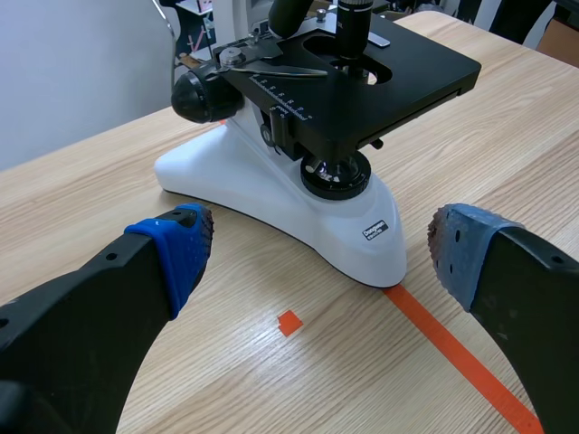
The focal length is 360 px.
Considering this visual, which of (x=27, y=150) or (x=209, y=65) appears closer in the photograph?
(x=209, y=65)

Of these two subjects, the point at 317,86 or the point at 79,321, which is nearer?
the point at 79,321

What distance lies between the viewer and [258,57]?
0.25 metres

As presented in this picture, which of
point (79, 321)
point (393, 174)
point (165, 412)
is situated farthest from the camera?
point (393, 174)

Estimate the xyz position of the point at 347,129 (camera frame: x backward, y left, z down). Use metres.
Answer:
(-0.203, -0.031, -0.053)

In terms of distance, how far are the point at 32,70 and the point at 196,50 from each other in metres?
0.53

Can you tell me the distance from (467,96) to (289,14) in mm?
412

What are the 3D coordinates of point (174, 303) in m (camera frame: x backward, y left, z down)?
(-0.106, 0.035, 0.024)

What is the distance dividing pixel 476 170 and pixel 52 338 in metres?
0.47

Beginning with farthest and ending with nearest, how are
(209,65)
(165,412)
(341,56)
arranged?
(209,65), (165,412), (341,56)

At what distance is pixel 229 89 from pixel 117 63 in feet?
4.01

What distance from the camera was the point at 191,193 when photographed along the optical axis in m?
0.40

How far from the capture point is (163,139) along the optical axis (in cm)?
49.6

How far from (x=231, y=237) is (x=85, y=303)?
1.029 ft

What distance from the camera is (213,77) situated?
12.33 inches

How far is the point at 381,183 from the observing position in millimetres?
338

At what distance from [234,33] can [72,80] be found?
1.22 meters

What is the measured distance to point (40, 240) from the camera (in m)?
0.39

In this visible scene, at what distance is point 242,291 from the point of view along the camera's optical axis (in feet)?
1.14

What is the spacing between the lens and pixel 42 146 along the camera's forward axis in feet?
4.16

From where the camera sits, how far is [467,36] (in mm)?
657

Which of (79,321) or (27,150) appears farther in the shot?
(27,150)

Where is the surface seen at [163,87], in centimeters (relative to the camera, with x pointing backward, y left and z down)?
(-146.1, 53.4, -56.4)
